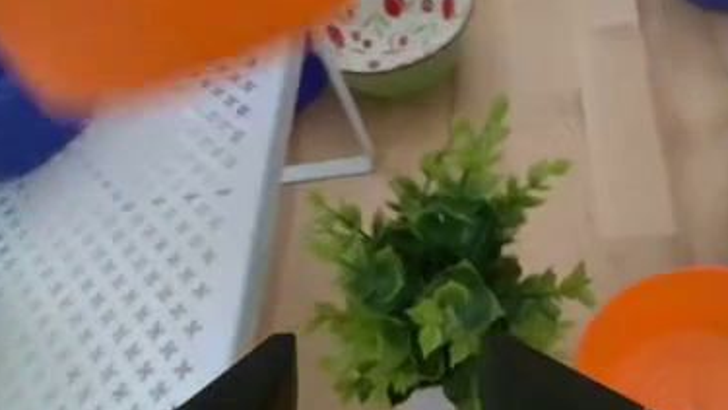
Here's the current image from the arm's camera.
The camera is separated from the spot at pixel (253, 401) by 8cm.
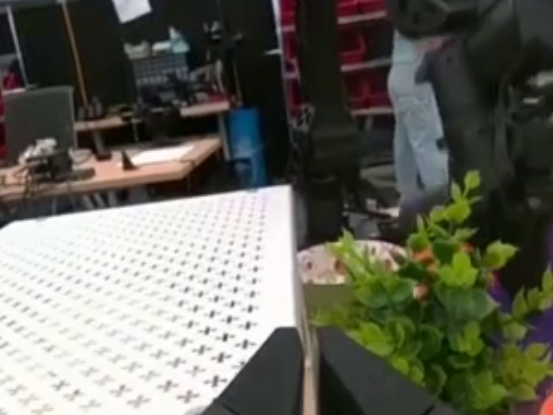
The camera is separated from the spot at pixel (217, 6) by 444cm.
